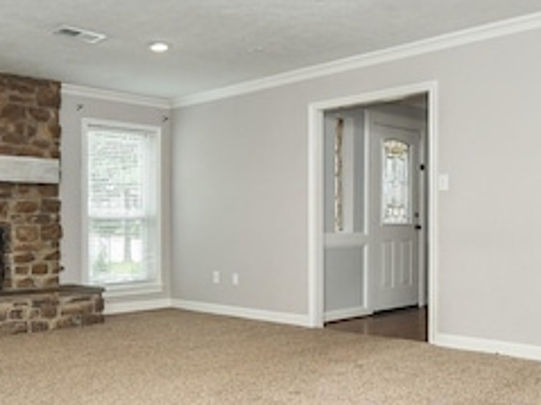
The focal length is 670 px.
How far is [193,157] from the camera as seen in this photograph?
7346mm

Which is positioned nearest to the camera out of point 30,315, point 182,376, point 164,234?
point 182,376

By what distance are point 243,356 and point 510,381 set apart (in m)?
1.85

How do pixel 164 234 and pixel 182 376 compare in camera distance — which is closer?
pixel 182 376

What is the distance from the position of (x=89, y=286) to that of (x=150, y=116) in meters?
1.98

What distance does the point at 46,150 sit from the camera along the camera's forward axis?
6621mm

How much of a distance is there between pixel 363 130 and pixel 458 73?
1.88 meters

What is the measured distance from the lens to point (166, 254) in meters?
7.55

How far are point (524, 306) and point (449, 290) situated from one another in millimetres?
590

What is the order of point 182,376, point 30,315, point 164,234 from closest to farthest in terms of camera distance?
point 182,376, point 30,315, point 164,234

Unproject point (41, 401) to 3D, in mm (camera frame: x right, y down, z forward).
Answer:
(-1240, 1086, 3687)

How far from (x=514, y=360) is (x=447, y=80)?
2107mm

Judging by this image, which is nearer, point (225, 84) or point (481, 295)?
point (481, 295)

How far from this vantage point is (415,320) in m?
6.53

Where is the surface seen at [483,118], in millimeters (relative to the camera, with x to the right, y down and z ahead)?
(1555, -609, 4832)

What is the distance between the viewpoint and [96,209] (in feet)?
23.3

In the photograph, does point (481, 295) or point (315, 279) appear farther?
point (315, 279)

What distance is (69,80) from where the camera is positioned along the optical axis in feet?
21.8

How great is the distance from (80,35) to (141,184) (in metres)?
2.67

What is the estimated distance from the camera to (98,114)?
7.08 metres

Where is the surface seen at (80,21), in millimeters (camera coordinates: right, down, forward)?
(-1315, -1258, 4725)

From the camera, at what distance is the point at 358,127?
267 inches

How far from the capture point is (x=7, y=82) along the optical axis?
20.9ft
